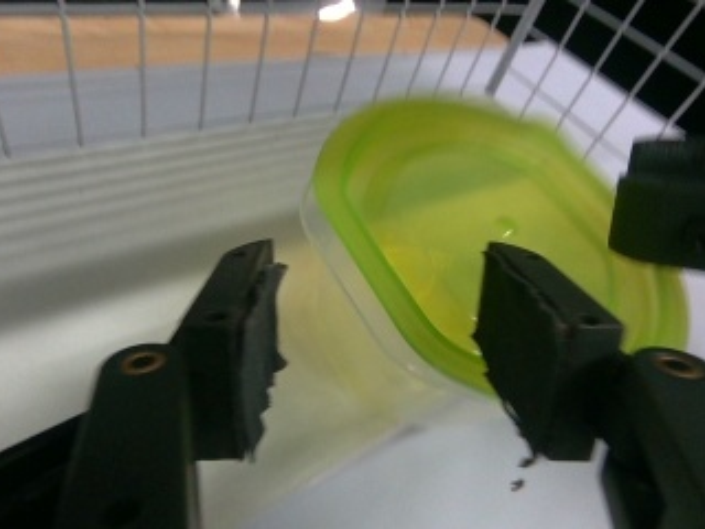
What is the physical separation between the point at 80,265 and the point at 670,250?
0.609 feet

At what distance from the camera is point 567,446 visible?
8.0cm

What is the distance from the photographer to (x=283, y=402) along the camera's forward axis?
149 mm

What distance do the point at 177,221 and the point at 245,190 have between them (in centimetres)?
3.4

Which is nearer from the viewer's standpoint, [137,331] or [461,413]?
[137,331]

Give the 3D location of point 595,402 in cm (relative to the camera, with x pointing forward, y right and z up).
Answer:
(7.5, 3.8, -2.1)

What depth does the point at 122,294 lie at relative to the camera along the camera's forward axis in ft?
0.51

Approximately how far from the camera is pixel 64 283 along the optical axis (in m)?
0.15

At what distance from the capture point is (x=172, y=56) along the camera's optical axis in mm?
302

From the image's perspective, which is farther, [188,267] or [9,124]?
[9,124]

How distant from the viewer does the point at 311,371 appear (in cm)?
15.9

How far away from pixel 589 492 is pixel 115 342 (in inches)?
6.75

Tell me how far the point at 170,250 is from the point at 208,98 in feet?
0.35

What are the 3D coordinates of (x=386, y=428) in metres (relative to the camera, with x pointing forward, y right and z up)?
(0.154, 0.011, -0.053)

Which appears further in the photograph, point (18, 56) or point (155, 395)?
point (18, 56)

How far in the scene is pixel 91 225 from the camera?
16.8 cm

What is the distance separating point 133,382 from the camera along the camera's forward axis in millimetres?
65
